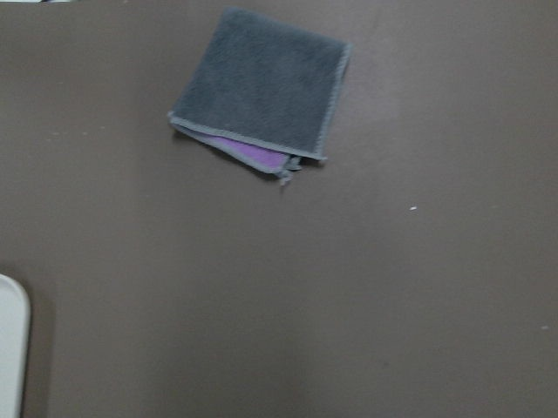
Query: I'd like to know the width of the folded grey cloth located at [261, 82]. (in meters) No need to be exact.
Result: 0.14
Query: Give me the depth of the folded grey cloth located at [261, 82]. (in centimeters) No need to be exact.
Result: 37
